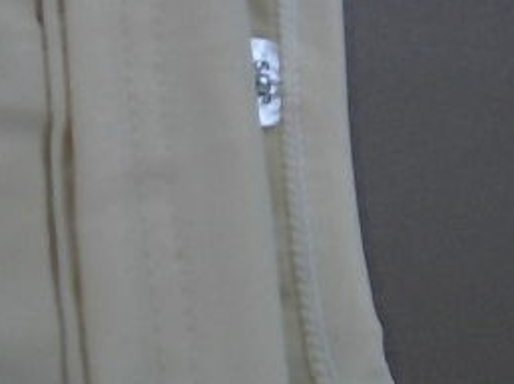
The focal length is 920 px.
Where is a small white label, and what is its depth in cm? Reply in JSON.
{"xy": [265, 60], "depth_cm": 20.2}
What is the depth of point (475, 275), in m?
0.202
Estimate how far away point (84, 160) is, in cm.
18.7
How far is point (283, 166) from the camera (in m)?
0.197
